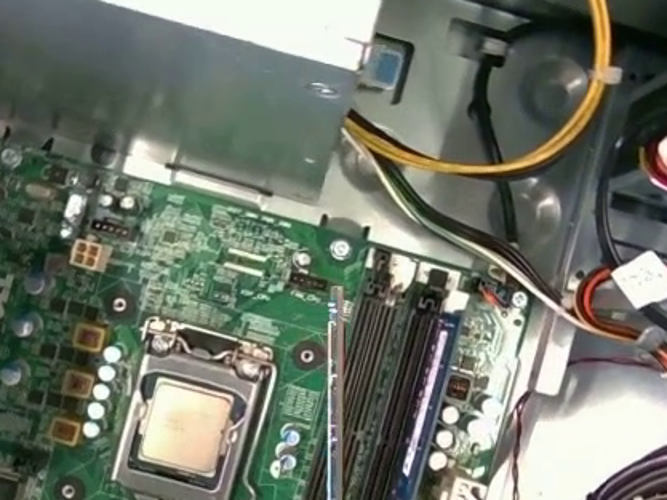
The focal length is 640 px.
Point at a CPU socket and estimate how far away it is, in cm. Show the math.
Pixel: (200, 393)
Endpoints: (129, 408), (259, 435)
Size in the image = sqrt((259 - 129)^2 + (435 - 408)^2) = 133 px
Physical size ≈ 5.0 cm
Depth = focal length * physical size / size in the image = 640 * 5.0 / 133 = 24.1 cm
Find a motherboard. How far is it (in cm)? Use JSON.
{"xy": [101, 349], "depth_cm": 24.4}
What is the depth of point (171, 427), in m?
0.239
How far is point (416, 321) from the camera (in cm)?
24.3
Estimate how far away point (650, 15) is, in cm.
23.1
